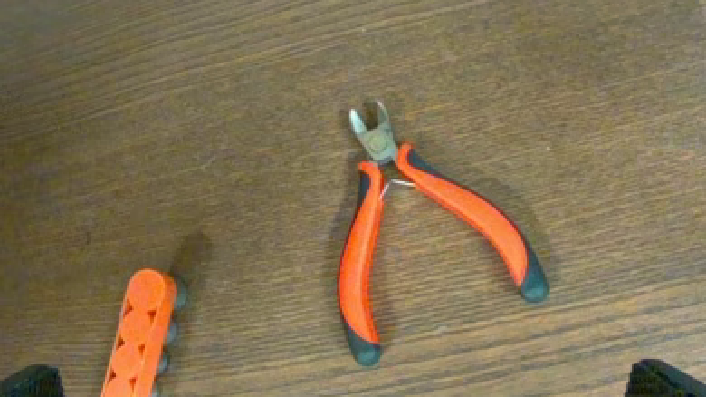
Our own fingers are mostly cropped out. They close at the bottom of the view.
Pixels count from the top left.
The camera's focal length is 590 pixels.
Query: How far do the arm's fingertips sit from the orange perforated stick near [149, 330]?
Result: Roughly 7 in.
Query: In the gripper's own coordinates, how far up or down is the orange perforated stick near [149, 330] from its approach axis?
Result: Down 4 in.
